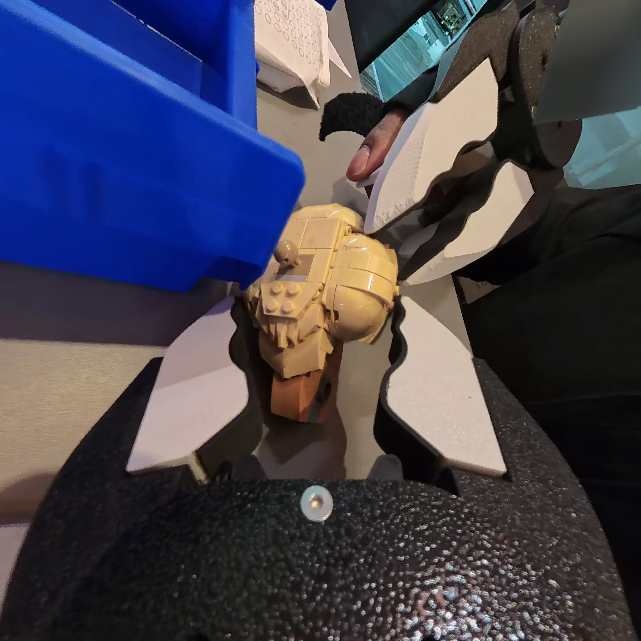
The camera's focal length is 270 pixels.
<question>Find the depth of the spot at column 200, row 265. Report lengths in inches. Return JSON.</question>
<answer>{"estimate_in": 4.1}</answer>
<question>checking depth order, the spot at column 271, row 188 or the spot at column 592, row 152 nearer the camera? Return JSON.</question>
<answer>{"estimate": "spot at column 271, row 188"}</answer>
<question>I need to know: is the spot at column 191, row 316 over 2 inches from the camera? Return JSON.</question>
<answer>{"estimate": true}</answer>
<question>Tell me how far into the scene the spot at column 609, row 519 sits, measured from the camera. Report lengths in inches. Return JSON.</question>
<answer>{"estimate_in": 8.9}</answer>
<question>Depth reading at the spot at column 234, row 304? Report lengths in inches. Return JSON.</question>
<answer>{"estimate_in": 4.5}</answer>
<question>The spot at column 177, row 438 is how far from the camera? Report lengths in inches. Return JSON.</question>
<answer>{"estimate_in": 2.5}</answer>
